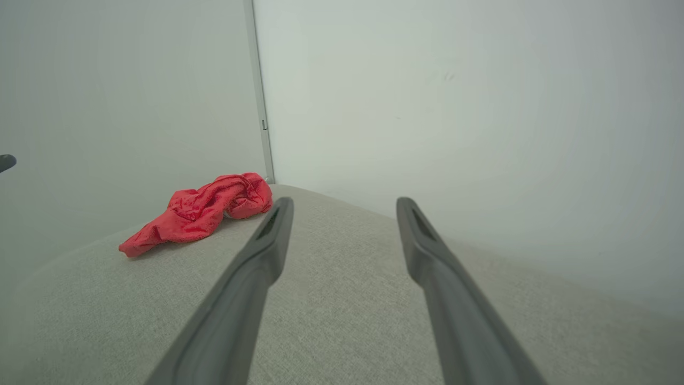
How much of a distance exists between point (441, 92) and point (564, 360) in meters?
0.48

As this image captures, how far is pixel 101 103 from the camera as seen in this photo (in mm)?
606

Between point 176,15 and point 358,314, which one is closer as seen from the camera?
point 358,314

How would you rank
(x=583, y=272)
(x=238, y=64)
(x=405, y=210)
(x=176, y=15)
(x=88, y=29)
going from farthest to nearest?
(x=238, y=64)
(x=176, y=15)
(x=88, y=29)
(x=583, y=272)
(x=405, y=210)

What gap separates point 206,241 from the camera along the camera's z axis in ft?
1.30

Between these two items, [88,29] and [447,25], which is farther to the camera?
[88,29]

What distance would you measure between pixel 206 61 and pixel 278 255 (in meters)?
0.87

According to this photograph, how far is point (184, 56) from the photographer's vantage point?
0.72 meters

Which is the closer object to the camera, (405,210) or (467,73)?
(405,210)

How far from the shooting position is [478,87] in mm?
491

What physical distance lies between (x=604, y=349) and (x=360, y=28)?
2.266 feet

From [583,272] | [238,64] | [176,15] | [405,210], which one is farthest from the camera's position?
[238,64]

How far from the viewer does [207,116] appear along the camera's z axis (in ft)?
2.63

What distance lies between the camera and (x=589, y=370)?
0.21 meters

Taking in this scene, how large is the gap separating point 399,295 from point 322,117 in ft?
1.97

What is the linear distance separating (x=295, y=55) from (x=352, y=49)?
0.721 feet

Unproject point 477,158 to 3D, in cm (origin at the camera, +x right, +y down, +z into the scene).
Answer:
(27.6, -6.4, 52.5)

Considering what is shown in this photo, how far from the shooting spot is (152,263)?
1.155 ft

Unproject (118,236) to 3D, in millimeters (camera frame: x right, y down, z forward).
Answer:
(-393, 82, 447)

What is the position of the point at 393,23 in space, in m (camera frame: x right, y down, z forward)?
(0.113, -0.363, 0.563)

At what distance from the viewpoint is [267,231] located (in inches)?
3.65

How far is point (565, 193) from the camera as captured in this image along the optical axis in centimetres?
44.5

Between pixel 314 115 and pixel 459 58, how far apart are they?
43.2cm
